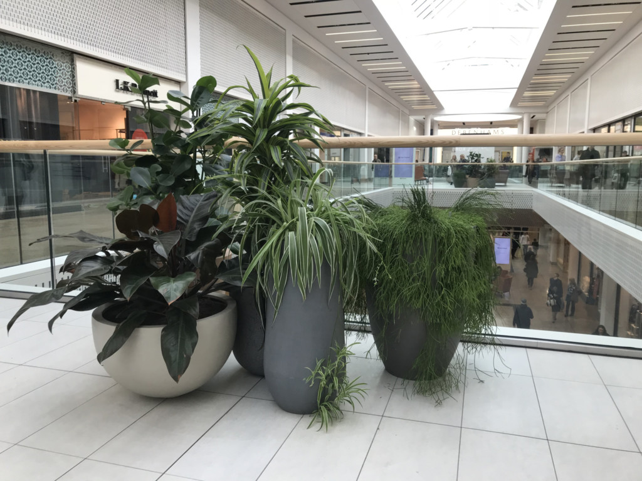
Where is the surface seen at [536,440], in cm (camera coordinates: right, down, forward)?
(82, 76, 193)

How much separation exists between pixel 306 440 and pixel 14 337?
6.91 ft

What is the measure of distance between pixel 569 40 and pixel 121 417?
14.2 m

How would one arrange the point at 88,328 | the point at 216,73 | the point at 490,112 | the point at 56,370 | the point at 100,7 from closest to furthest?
the point at 56,370, the point at 88,328, the point at 100,7, the point at 216,73, the point at 490,112

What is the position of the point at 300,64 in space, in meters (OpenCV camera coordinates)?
(-0.51, -4.41, 12.76)

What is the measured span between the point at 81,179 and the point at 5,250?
881 millimetres

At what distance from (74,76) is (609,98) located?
12.8m

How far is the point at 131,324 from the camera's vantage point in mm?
2029

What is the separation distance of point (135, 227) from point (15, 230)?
302 cm

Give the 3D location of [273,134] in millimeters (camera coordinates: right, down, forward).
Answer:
(-213, -468, 2264)

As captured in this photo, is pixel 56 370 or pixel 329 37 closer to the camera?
pixel 56 370

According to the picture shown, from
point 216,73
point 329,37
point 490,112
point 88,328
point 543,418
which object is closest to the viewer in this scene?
point 543,418

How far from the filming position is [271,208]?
7.12ft

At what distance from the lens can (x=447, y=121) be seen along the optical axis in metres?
36.7

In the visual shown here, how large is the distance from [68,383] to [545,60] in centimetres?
1631

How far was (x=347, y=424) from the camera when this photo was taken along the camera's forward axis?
2061 millimetres

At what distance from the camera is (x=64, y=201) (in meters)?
4.36

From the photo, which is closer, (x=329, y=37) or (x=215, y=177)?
(x=215, y=177)

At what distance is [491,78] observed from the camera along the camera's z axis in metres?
21.5

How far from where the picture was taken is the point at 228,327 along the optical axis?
7.43 feet

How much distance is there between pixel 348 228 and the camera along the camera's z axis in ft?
6.84

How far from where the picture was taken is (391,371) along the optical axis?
249 cm

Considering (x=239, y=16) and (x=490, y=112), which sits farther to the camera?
(x=490, y=112)
